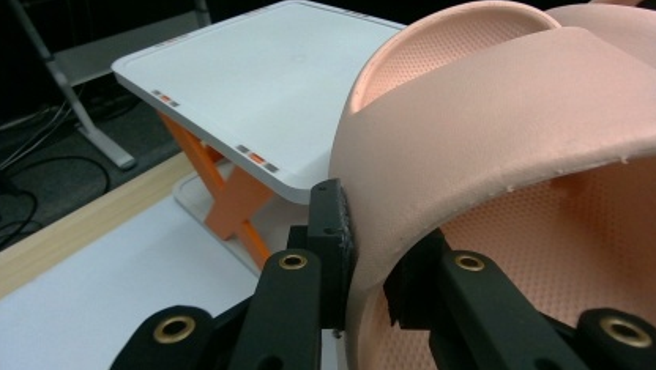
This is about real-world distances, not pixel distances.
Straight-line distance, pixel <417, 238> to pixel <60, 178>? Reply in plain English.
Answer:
Around 1813 mm, point to point.
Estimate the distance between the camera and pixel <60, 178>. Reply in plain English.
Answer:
About 1461 mm.
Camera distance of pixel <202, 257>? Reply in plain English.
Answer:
Roughly 363 mm from the viewpoint.
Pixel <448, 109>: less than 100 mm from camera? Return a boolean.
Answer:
True
